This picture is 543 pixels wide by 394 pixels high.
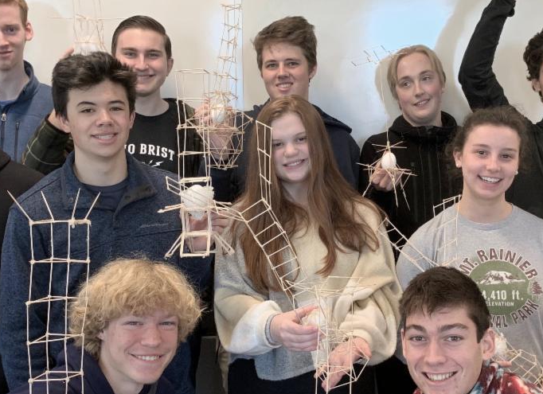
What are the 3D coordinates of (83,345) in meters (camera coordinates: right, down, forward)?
(-0.39, 0.31, 1.37)

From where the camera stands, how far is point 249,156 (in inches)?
71.0

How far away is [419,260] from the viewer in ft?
5.91

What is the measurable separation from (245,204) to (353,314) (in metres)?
0.41

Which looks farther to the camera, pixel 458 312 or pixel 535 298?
pixel 535 298

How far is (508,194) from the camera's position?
6.94 feet

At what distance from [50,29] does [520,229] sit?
1.91 meters

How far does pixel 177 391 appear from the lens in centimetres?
186

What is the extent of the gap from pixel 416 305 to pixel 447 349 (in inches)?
4.1

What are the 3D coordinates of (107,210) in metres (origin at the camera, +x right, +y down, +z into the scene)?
(-0.42, 0.04, 1.70)

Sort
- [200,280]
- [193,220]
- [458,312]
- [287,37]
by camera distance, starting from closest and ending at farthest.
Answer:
[458,312] → [193,220] → [200,280] → [287,37]

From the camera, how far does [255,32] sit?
261 cm

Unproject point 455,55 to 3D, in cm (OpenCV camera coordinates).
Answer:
(76, -58, 263)

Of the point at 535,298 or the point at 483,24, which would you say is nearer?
the point at 535,298

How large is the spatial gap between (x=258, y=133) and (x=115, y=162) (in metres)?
0.39

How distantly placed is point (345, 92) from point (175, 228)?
3.85ft

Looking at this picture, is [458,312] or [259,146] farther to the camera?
[259,146]

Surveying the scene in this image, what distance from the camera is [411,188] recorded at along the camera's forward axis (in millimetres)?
2201

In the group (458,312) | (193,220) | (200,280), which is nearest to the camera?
(458,312)

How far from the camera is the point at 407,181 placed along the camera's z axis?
7.20 ft

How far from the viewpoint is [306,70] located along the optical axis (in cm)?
229

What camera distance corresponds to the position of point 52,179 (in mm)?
1728

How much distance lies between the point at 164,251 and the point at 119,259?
0.20 m
